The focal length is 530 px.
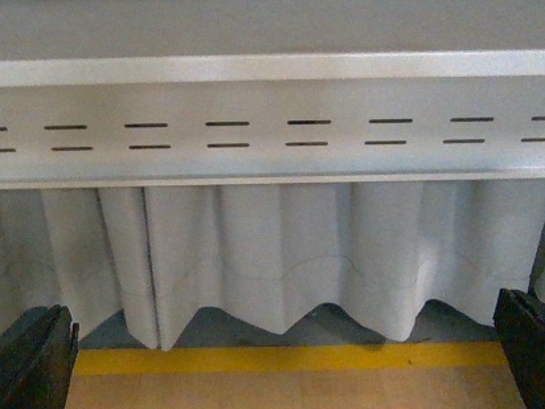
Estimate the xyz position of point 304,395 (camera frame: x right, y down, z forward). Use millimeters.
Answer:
(46, 276, 778)

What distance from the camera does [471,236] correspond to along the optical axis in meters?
0.774

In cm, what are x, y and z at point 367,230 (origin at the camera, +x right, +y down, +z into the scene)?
(13.2, 3.7, 76.3)

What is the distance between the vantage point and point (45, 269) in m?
0.741

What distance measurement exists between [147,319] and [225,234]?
0.162 metres

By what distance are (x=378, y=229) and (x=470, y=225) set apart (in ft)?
0.437

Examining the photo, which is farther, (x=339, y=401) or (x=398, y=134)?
(x=339, y=401)

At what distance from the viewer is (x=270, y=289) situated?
0.715 m

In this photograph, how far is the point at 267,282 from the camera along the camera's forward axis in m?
0.716

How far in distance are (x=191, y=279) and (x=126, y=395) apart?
20.1cm

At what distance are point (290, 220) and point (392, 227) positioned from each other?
0.460ft

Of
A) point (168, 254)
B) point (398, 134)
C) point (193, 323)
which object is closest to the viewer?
point (398, 134)

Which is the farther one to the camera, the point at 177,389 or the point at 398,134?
the point at 177,389

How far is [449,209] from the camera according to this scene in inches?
30.72

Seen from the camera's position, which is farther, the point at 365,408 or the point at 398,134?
the point at 365,408

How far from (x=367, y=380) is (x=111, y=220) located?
0.440 metres

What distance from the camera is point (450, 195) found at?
76.7 centimetres

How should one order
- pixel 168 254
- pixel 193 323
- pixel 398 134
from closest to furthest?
pixel 398 134, pixel 168 254, pixel 193 323

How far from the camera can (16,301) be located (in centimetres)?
75.3

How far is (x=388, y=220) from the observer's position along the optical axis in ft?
2.435

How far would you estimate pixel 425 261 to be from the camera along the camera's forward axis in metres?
0.753

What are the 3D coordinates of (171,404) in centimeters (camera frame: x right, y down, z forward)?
(-14.5, 28.7, 75.0)

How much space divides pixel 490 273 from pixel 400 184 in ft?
0.568
